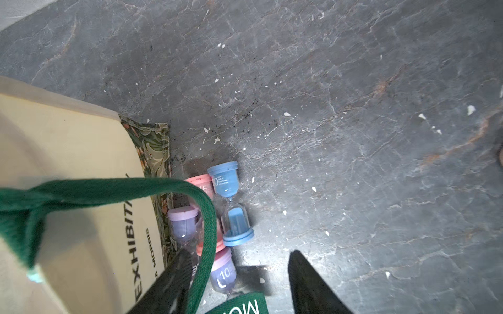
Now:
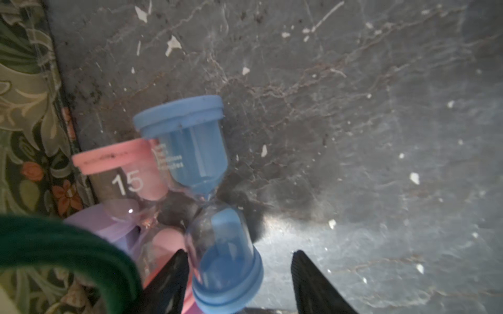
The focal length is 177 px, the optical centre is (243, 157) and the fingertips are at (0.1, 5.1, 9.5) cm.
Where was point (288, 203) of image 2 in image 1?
[264, 203]
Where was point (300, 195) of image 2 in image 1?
[269, 199]
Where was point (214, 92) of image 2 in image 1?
[232, 157]
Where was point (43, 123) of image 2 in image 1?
[158, 171]
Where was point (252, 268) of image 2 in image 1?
[248, 229]
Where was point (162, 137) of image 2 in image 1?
[216, 172]
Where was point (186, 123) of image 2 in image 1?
[225, 170]
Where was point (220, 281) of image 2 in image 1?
[235, 231]
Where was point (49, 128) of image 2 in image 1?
[160, 172]
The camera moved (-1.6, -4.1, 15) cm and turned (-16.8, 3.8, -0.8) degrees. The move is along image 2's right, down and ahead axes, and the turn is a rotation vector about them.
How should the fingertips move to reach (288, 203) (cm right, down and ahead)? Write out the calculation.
In image 1: (264, 203)
Lens distortion: small
Without the rotation = (264, 203) rotated by (16.8, -3.8, 0.8) degrees = (251, 150)
Parallax in y = 150 − 203 = -53 px
Pixels from centre = 150 − 157 = -7 px
Depth = (focal length × move down − pixels from centre × move ahead) / parallax = (177 × (-4.1) − (-7) × 15) / (-53) = (-725.7 − (-105)) / (-53) = -620.7 / (-53) = 11.7 cm
Right of the camera = (x − centre x) × depth / focal length = (288 − 243) × 11.7 / 177 = 3.0 cm
Down from the camera = (y − centre y) × depth / focal length = (203 − 157) × 11.7 / 177 = 3.0 cm
From the fingertips = (right, down, depth) − fingertips = (3.0, 3.0, 11.7) − (0.1, 5.1, 9.5) = (2.9, -2.1, 2.2) cm
Is that point where the fingertips would close? no
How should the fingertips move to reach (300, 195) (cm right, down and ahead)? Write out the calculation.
In image 1: (269, 199)
Lens distortion: small
Without the rotation = (269, 199) rotated by (16.8, -3.8, 0.8) degrees = (256, 146)
Parallax in y = 146 − 195 = -49 px
Pixels from centre = 146 − 157 = -11 px
Depth = (focal length × move down − pixels from centre × move ahead) / parallax = (177 × (-4.1) − (-11) × 15) / (-49) = (-725.7 − (-165)) / (-49) = -560.7 / (-49) = 11.4 cm
Right of the camera ≈ 3.7 cm
Down from the camera ≈ 2.3 cm
From the fingertips = (right, down, depth) − fingertips = (3.7, 2.3, 11.4) − (0.1, 5.1, 9.5) = (3.6, -2.8, 1.9) cm
Is that point where the fingertips would close? no
